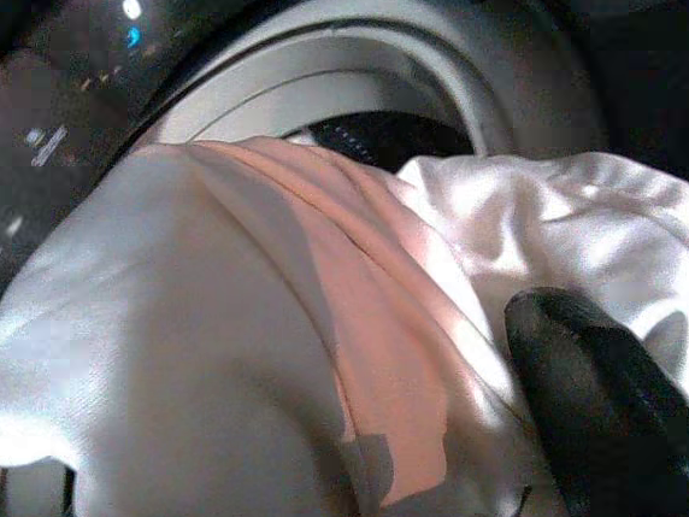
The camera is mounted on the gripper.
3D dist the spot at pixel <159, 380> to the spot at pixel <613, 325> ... 67 millimetres
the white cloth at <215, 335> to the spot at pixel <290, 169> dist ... 46 millimetres
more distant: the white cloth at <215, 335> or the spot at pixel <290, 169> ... the spot at pixel <290, 169>
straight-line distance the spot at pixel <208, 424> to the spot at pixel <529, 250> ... 77 millimetres
